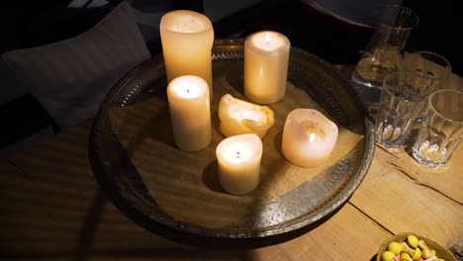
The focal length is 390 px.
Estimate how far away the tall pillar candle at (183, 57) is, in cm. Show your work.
Endpoints: (171, 11), (168, 82)
Real span ≈ 12.6 cm
Span in pixels = √((171 − 168)² + (82 − 11)²) = 71 px
Depth = focal length × real span ÷ span in pixels = 390 × 12.6 ÷ 71 = 69.2 cm
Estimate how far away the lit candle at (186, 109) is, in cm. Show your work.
Endpoints: (186, 75), (197, 151)
Real span ≈ 12.4 cm
Span in pixels = √((197 − 186)² + (151 − 75)²) = 77 px
Depth = focal length × real span ÷ span in pixels = 390 × 12.4 ÷ 77 = 62.8 cm
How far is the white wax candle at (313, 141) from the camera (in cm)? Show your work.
Endpoints: (309, 108), (309, 167)
Real span ≈ 9.4 cm
Span in pixels = 167 − 108 = 59 px
Depth = focal length × real span ÷ span in pixels = 390 × 9.4 ÷ 59 = 62.1 cm
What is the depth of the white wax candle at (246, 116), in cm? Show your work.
Endpoints: (218, 115), (274, 115)
Real span ≈ 9.5 cm
Span in pixels = 274 − 218 = 56 px
Depth = focal length × real span ÷ span in pixels = 390 × 9.5 ÷ 56 = 66.2 cm
